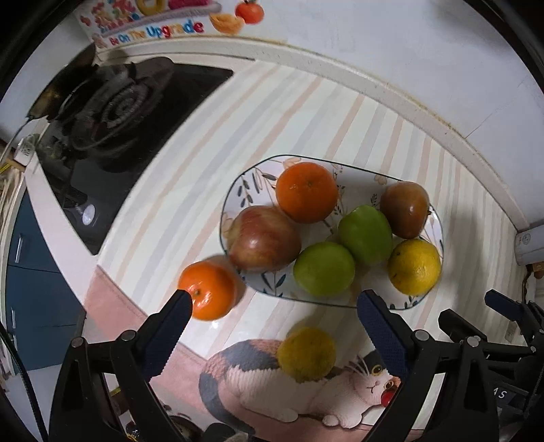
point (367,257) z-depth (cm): 18.5
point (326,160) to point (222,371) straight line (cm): 28.1
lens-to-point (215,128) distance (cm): 27.5
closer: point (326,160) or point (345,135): point (326,160)
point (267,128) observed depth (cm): 27.3
